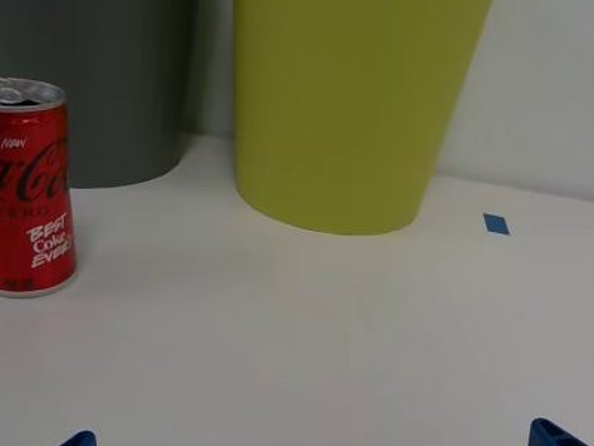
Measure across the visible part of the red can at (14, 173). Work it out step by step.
Physical size: about 11.1 cm
Endpoints: (8, 78), (23, 294)
Apparent size = sqrt((23 - 8)^2 + (294 - 78)^2) = 217 px
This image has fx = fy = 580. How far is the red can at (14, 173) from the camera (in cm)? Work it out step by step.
Distance = focal length * physical size / apparent size = 580 * 11.1 / 217 = 29.7 cm
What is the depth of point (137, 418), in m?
0.253
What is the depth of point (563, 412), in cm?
29.8
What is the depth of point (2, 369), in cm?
26.6
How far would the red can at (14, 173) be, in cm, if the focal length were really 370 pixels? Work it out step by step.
Distance = focal length * physical size / apparent size = 370 * 11.1 / 217 = 18.9 cm
